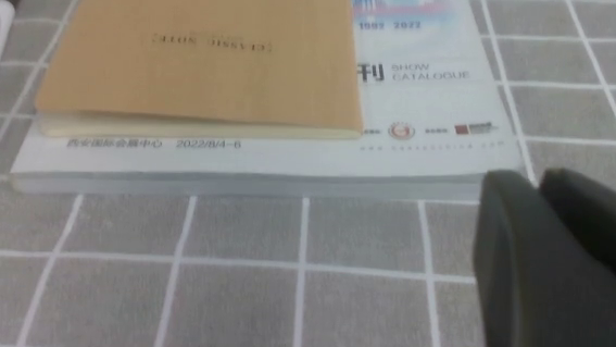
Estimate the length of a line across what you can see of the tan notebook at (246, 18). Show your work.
Real span ≈ 14.2 cm
Endpoints: (74, 17), (349, 20)
Span in the image = √((349 − 74)² + (20 − 17)²) = 275 px
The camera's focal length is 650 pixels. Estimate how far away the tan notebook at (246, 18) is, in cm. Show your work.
Depth = focal length × real span ÷ span in the image = 650 × 14.2 ÷ 275 = 33.6 cm
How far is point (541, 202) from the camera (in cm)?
10.1
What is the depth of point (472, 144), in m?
0.288
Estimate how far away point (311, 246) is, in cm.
26.3
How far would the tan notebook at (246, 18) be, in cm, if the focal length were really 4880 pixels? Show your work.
Depth = focal length × real span ÷ span in the image = 4880 × 14.2 ÷ 275 = 252.0 cm
